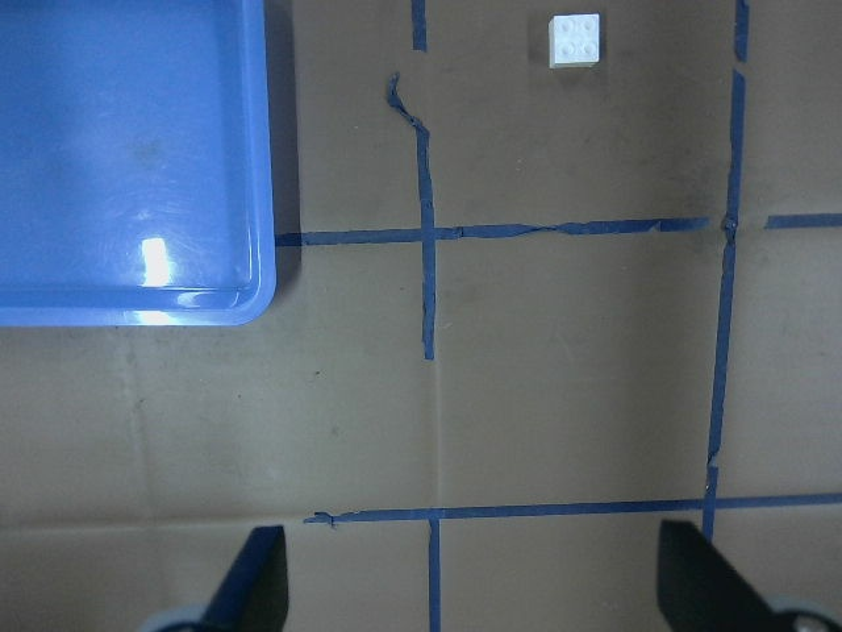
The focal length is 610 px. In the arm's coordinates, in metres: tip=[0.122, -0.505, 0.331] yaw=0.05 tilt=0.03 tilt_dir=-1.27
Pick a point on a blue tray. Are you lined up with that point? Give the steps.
Blue tray: pixel (136, 178)
Spot straight below the gripper: (435, 327)
Gap right in the image: about -0.226 m
Gap up in the image: about 0.123 m
Image right, in the arm's axes = (cos(yaw), sin(yaw)) = (cos(0.05), sin(0.05)) = (0.999, 0.050)
Image up, in the arm's axes = (-sin(yaw), cos(yaw)) = (-0.050, 0.999)
Move = gap right * image right + gap up * image up = -0.226 * (0.999, 0.050) + 0.123 * (-0.050, 0.999) = (-0.232, 0.112) m
New position = tip + move = (0.122, -0.505) + (-0.232, 0.112) = (-0.110, -0.393) m
Length of the move = sqrt((-0.232)^2 + 0.112^2) = 0.258 m
Lined up (within 0.02 m)? 0.258 >= 0.02, so no
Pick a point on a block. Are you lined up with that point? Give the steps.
Block: pixel (574, 33)
Spot straight below the gripper: (435, 327)
Gap right in the image: about 0.103 m
Gap up in the image: about 0.213 m
Image right, in the arm's axes = (cos(yaw), sin(yaw)) = (cos(0.05), sin(0.05)) = (0.999, 0.050)
Image up, in the arm's axes = (-sin(yaw), cos(yaw)) = (-0.050, 0.999)
Move = gap right * image right + gap up * image up = 0.103 * (0.999, 0.050) + 0.213 * (-0.050, 0.999) = (0.092, 0.218) m
New position = tip + move = (0.122, -0.505) + (0.092, 0.218) = (0.214, -0.287) m
Length of the move = sqrt(0.092^2 + 0.218^2) = 0.237 m
Lined up (within 0.02 m)? 0.237 >= 0.02, so no
